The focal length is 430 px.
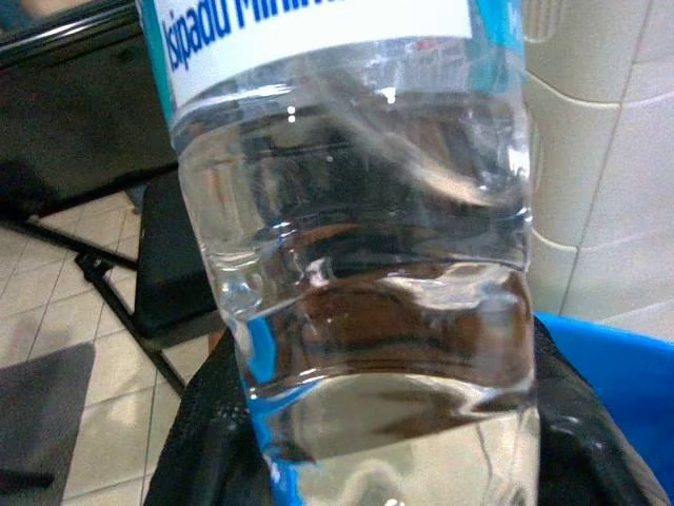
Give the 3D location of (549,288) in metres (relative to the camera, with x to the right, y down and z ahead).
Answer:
(0.260, 0.045, 0.534)

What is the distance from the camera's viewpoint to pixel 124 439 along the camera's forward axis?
86.5cm

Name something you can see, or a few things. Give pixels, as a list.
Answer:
- water bottle [359, 263]

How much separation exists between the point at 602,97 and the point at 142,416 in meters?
0.944

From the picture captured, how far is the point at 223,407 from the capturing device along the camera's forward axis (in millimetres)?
63

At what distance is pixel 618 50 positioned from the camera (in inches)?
12.31

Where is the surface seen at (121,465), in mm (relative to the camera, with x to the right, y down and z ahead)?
(-428, 417, 835)

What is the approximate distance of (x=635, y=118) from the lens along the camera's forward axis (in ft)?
1.187

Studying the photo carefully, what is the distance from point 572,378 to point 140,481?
37.24 inches

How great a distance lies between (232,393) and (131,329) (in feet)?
1.990

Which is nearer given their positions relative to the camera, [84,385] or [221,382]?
[221,382]

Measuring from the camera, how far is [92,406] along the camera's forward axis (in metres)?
0.926

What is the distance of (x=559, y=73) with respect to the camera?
1.103 feet

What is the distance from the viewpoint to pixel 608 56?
316 mm

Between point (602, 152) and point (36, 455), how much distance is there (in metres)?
1.124

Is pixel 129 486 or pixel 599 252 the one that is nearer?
pixel 599 252

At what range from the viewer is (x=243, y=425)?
0.061 metres

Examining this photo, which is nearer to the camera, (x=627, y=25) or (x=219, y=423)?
(x=219, y=423)
